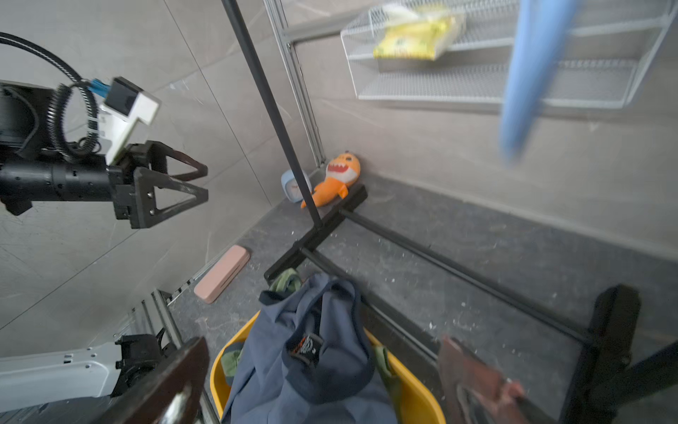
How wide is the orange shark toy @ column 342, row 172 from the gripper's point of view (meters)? about 0.083 meters
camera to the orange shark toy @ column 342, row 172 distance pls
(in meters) about 0.747 meters
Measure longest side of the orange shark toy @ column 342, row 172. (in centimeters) about 18.6 centimeters
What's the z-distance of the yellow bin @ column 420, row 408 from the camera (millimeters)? about 344 millimeters
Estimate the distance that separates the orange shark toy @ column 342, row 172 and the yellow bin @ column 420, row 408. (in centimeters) about 56.2 centimeters
